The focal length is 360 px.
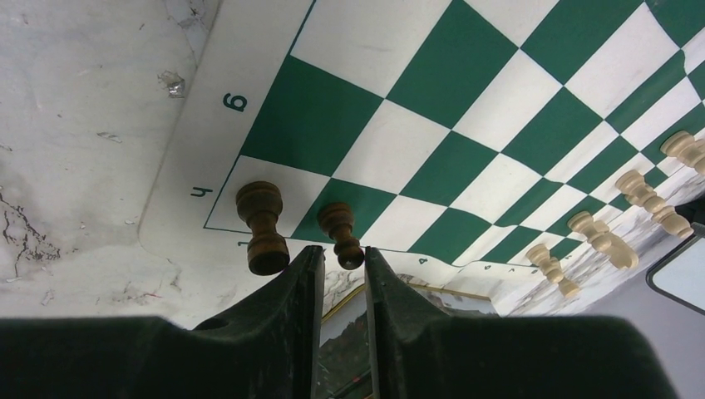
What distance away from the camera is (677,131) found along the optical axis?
8.39 inches

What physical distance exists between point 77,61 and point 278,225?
0.283 ft

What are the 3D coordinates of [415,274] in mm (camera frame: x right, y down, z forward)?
(39, 46, 229)

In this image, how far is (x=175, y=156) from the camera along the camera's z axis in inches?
4.41

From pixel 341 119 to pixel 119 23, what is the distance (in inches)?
2.57

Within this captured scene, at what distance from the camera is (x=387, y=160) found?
14.5 centimetres

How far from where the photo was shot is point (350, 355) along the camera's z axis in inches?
8.22

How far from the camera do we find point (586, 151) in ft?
0.630

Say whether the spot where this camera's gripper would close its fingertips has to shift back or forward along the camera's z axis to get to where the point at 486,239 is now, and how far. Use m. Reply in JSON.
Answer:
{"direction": "forward", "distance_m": 0.079}

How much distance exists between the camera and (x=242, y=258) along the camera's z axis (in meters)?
0.159

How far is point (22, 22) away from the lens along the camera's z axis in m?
0.077

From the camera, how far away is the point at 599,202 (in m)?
0.249

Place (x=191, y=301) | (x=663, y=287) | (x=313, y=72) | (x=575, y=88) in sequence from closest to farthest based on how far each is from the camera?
1. (x=313, y=72)
2. (x=575, y=88)
3. (x=191, y=301)
4. (x=663, y=287)

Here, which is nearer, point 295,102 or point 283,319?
point 283,319

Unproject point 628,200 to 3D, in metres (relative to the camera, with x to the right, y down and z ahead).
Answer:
(0.200, -0.001, 0.261)

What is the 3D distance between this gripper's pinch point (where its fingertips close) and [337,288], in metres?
0.070

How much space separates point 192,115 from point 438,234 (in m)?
0.142

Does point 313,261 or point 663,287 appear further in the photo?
point 663,287

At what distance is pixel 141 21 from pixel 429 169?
11.4cm

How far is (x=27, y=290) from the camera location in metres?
0.132

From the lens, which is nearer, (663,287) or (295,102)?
(295,102)

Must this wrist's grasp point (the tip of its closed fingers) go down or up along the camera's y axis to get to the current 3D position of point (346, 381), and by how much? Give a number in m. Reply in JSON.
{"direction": "down", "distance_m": 0.083}

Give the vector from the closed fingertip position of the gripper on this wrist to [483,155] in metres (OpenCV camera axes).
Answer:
(0.064, -0.040, 0.015)

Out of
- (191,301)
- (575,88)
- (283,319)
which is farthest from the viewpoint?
(191,301)

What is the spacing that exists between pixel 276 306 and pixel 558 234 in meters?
0.251

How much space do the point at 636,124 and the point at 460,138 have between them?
11.3 cm

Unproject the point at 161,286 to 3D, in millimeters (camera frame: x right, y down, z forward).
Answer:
(-84, 37, 156)
